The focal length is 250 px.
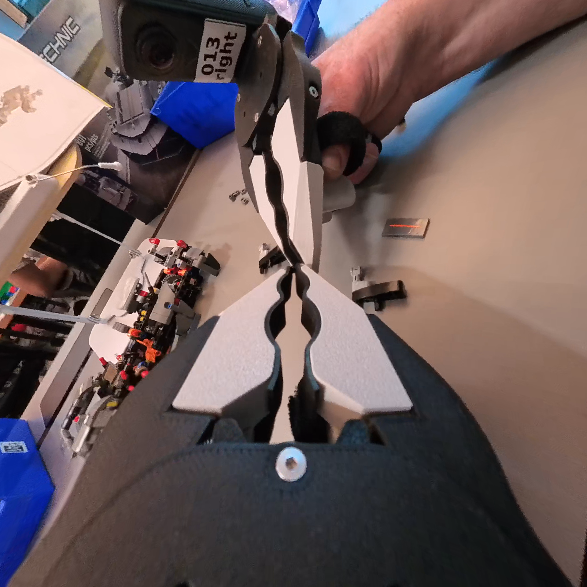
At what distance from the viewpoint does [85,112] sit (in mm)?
314

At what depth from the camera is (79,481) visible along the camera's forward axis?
0.050 meters

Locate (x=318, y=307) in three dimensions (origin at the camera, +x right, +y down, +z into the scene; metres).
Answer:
(0.010, 0.006, 0.099)

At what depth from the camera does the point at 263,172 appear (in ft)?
0.576

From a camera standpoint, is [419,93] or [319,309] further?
[419,93]

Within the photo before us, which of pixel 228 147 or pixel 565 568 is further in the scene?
pixel 228 147

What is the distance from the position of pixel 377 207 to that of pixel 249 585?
0.234 metres

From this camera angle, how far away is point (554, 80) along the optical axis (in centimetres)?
17.7

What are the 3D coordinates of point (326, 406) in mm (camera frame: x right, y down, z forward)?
(9, 32, 69)

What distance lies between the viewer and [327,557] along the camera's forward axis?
0.126 feet

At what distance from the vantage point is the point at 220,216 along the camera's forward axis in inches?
14.76

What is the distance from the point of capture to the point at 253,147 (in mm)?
184

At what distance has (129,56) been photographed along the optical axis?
13.7 cm

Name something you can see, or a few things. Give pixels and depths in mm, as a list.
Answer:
- grey worktop (476,317): 149 mm
- partly built lego model (152,317): 272 mm

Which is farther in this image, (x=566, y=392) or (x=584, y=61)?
(x=584, y=61)

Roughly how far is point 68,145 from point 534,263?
0.480 meters

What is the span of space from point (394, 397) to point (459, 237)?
15.4 cm

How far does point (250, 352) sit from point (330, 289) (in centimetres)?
4.8
